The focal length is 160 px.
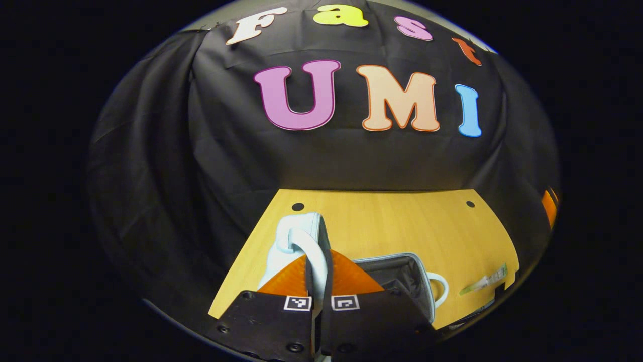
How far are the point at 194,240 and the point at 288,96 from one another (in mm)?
845

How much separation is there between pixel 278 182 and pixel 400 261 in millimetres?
644

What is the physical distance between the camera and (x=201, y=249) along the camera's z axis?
0.592m

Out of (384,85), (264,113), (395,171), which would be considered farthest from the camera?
(395,171)

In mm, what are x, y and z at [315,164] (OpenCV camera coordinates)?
(-23, -95, 672)

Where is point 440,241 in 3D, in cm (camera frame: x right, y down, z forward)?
(42.2, 23.1, 41.8)

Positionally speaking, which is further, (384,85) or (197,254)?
(197,254)

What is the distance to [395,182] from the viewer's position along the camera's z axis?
26.81 inches

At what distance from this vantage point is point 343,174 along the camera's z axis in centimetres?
68.7

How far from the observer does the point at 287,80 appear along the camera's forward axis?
44.7 cm

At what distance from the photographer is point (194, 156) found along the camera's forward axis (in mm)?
596

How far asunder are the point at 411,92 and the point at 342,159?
0.415 m

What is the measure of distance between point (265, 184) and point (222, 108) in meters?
0.469

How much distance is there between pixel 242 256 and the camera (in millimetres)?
443

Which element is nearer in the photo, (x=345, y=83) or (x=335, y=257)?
(x=335, y=257)

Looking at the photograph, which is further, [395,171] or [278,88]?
[395,171]

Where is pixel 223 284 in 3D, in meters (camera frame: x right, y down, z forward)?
(-0.294, 0.346, 0.325)

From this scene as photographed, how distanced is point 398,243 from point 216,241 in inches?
35.64

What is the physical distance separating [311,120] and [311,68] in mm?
225

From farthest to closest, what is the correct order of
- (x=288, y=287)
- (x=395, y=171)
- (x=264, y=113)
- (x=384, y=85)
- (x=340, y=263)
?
(x=395, y=171), (x=264, y=113), (x=384, y=85), (x=340, y=263), (x=288, y=287)

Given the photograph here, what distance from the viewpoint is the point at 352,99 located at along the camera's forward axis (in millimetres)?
478

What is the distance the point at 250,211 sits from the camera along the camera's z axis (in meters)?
0.846

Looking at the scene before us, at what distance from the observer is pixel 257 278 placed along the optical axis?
1.209 feet
